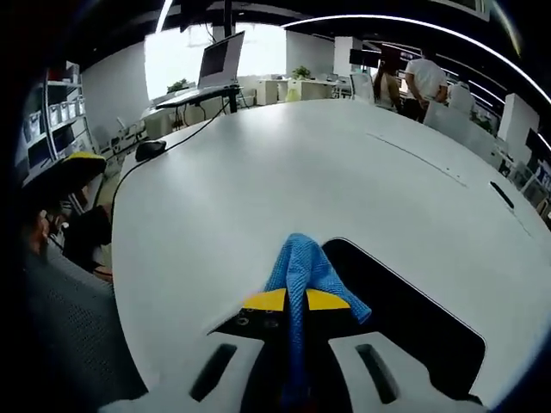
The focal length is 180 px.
- which is nearer, the white table at pixel column 259, row 172 or the monitor at pixel column 219, row 60
- the white table
- The point at column 159, row 86 or the blue cleaning cloth at pixel column 301, row 271, which one's closer?
- the blue cleaning cloth at pixel column 301, row 271
- Depth order question: does the point at column 299, row 99 come after the point at column 312, row 173 going away from the camera?
- yes
